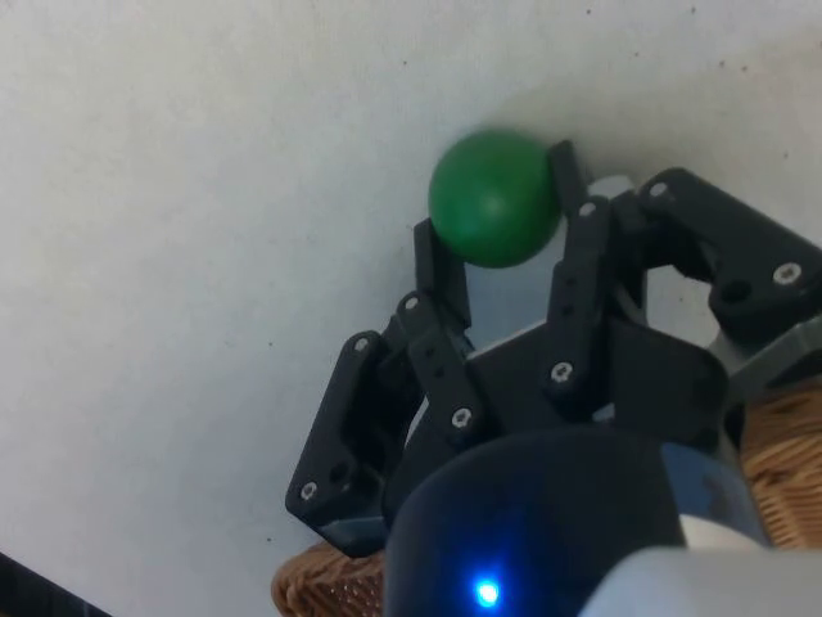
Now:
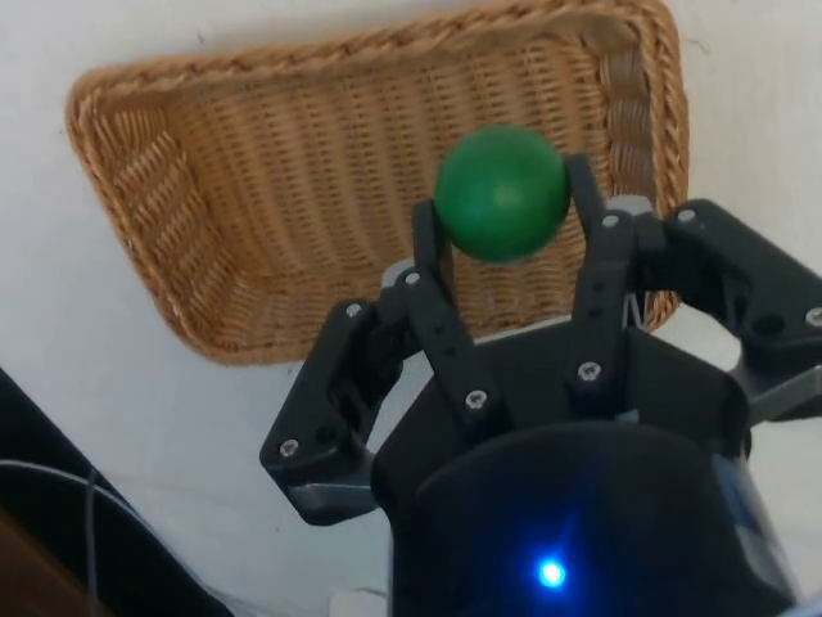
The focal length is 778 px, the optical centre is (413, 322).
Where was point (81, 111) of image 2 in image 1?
[289, 595]
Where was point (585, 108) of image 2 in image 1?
out of view
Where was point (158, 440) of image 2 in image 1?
out of view
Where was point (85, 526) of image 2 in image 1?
out of view
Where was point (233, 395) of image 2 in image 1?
out of view
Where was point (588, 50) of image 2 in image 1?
out of view
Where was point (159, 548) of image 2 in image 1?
out of view
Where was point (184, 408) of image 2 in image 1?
out of view
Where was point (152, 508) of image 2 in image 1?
out of view
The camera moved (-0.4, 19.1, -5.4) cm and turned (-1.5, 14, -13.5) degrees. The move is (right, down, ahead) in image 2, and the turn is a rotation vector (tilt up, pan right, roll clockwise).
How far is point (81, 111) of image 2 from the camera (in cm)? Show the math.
Same point in image 1: (289, 595)
Lens distortion: small
Without the rotation = (289, 595) rotated by (1.5, -14, 13.5) degrees = (21, 532)
Parallax in y = 532 − 111 = 421 px
Pixels from centre = 532 − 322 = 210 px
Depth = (focal length × move down − pixels from centre × move ahead) / parallax = (778 × 19.1 − 210 × (-5.4)) / 421 = (14859.8 − (-1134)) / 421 = 15993.8 / 421 = 38.0 cm
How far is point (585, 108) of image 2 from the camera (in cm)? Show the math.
Same point in image 1: out of view, so can't triangulate
Depth ≈ 41.1 cm
